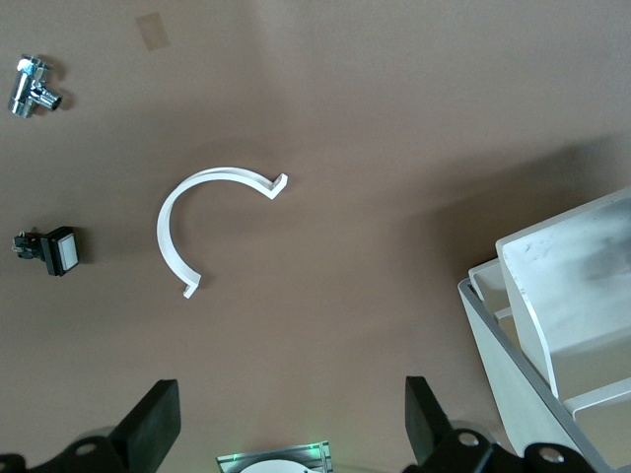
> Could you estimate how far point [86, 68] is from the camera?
roughly 38 centimetres
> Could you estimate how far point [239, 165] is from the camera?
roughly 43 centimetres
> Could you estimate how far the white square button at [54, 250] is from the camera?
roughly 43 centimetres
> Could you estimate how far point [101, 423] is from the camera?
roughly 59 centimetres
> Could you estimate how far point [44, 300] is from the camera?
roughly 49 centimetres
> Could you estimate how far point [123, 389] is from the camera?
roughly 56 centimetres
